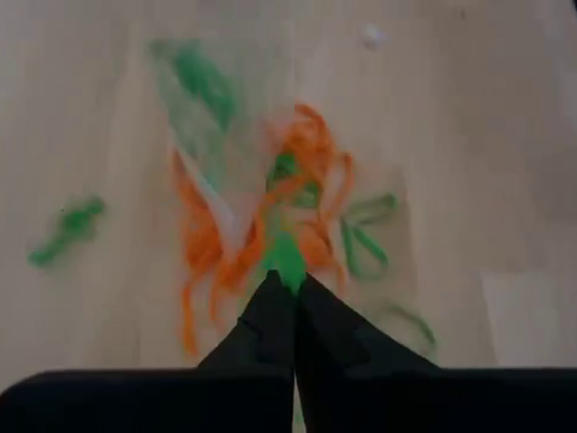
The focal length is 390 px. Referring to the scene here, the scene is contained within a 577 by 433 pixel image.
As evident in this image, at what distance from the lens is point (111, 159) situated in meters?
0.270

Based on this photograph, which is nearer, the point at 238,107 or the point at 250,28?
the point at 238,107

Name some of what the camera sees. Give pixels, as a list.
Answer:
- green rubber band [284, 255]

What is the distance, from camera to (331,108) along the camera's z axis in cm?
29.6

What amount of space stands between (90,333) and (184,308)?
0.193ft

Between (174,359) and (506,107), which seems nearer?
(174,359)

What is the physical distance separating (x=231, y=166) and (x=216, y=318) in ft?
0.343

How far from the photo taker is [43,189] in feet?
0.849

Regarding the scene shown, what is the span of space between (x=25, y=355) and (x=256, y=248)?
0.154 metres

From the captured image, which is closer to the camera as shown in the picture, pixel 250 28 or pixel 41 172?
pixel 41 172

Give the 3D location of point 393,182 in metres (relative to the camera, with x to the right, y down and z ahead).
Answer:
(0.073, -0.024, 0.278)

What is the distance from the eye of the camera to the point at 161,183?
266 mm

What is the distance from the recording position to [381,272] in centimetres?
25.4

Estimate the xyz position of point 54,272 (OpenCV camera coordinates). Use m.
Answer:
(-0.151, 0.036, 0.239)

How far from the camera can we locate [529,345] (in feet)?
0.801

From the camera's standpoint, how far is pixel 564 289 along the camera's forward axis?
259 millimetres

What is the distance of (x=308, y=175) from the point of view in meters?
0.275

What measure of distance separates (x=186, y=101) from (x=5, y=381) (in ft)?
0.720
